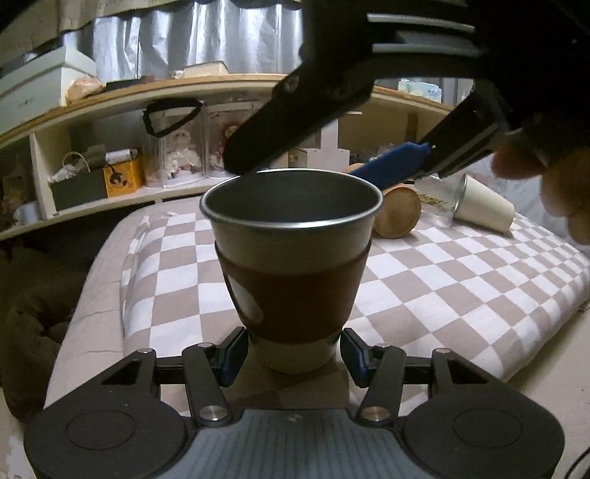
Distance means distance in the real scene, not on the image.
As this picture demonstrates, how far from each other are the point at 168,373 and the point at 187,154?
724 mm

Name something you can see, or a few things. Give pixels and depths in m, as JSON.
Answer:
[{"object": "checkered cloth", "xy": [461, 294], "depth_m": 0.223}, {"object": "cream cup", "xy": [483, 209], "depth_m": 0.350}, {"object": "brown sleeve", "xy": [294, 307], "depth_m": 0.103}]

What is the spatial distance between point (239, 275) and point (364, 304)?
0.140m

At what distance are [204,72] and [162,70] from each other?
0.363 metres

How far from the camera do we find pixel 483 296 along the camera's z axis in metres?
0.220

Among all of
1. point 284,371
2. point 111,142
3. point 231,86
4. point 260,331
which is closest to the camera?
point 260,331

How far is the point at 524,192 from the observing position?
0.559m

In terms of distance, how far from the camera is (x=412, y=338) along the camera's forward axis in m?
0.180

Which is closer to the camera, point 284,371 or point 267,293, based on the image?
point 267,293

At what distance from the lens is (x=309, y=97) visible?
65 millimetres

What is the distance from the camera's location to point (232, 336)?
12.4cm

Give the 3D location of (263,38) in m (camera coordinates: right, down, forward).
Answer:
(-0.115, -0.830, 0.731)

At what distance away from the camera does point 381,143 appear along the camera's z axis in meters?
1.005

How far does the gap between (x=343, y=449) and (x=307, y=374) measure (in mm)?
109

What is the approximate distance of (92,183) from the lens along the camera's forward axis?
0.570 meters

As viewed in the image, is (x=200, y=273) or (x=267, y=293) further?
(x=200, y=273)

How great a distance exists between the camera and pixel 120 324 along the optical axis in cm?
25.7

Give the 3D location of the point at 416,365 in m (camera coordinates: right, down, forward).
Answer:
(0.045, 0.036, 0.090)
